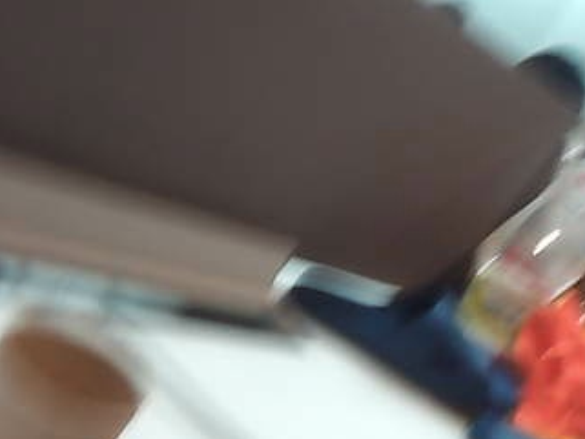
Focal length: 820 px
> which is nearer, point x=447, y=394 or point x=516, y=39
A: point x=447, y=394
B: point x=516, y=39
A
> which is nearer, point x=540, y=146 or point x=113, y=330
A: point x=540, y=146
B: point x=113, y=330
B
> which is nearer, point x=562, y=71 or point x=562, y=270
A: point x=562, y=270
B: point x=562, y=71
A
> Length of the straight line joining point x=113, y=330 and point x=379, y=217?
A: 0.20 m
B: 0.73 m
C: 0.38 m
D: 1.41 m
C
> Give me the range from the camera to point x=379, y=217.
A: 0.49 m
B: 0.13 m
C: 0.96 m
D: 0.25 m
C
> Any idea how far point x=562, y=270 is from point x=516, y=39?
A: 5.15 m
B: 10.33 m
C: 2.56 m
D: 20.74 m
A
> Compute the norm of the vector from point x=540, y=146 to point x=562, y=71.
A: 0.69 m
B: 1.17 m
B
